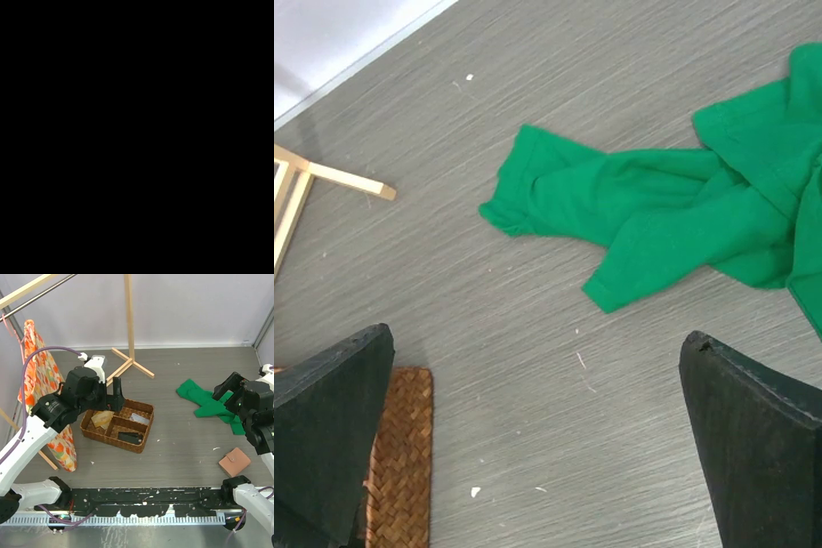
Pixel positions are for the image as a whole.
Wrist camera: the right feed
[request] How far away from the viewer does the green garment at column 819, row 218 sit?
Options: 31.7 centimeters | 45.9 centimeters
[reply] 31.7 centimeters
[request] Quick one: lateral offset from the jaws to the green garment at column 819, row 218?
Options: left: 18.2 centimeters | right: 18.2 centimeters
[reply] right: 18.2 centimeters
